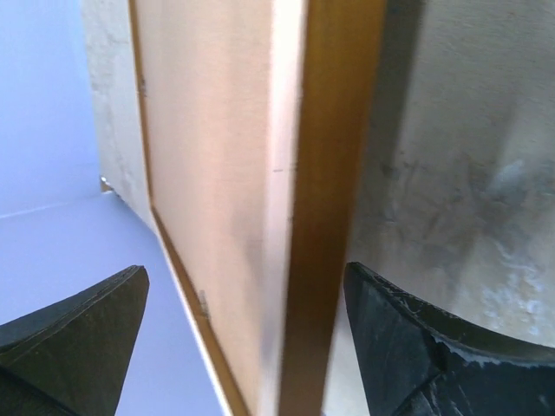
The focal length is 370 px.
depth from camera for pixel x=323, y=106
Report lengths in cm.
9.7 centimetres.
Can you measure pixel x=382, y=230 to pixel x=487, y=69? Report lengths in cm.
9.4 centimetres.
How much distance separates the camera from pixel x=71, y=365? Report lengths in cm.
8.7 centimetres.
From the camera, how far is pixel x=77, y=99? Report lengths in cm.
55.2 centimetres.
